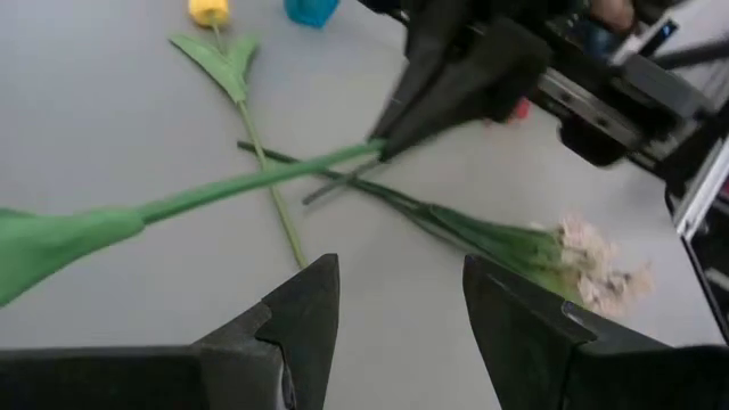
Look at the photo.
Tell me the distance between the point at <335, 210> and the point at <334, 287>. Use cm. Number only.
15.4
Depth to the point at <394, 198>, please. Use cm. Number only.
27.0
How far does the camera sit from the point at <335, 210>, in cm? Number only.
24.6
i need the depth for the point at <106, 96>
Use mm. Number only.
236
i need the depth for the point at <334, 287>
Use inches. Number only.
3.7
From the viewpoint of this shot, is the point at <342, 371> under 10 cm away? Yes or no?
No
